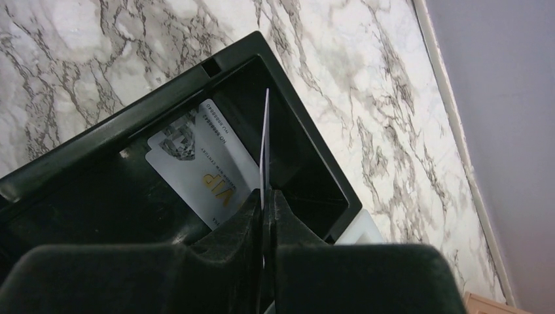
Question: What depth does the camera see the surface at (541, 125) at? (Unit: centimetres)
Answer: 34.2

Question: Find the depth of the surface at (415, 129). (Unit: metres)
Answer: 0.346

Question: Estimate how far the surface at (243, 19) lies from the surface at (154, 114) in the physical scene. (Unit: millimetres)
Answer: 144

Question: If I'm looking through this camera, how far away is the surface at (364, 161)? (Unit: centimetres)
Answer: 29.5

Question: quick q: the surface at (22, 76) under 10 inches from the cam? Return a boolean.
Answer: True

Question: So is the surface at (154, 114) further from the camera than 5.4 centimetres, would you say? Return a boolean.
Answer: True

